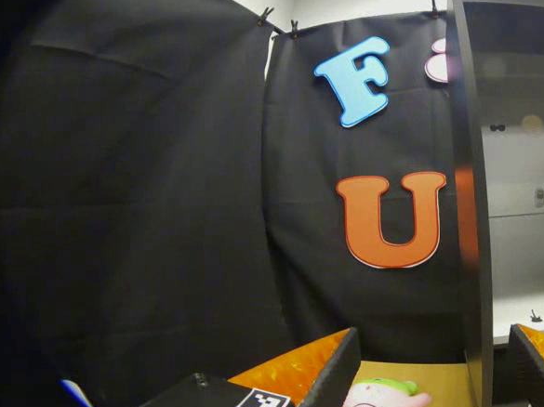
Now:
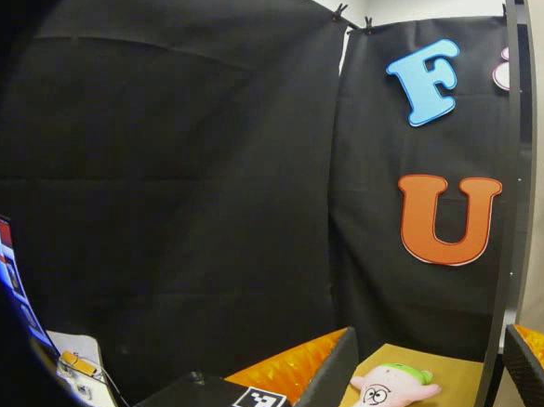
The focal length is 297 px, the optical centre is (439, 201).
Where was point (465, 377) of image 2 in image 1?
[449, 382]
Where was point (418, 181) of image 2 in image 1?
[358, 183]
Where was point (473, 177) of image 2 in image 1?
[415, 172]
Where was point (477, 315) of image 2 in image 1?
[442, 317]
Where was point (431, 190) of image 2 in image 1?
[373, 191]
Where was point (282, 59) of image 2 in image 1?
[208, 65]
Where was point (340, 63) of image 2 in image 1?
[265, 69]
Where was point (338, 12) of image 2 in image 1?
[264, 16]
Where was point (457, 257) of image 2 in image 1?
[410, 258]
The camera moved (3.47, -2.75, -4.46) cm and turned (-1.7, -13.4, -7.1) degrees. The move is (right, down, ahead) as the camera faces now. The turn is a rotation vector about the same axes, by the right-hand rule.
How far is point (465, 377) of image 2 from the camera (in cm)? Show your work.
Same point in image 1: (449, 382)
Lens distortion: too large to triangulate
Estimated depth ≈ 64.7 cm
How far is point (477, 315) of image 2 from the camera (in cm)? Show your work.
Same point in image 1: (442, 317)
Lens distortion: too large to triangulate
Estimated depth ≈ 77.1 cm
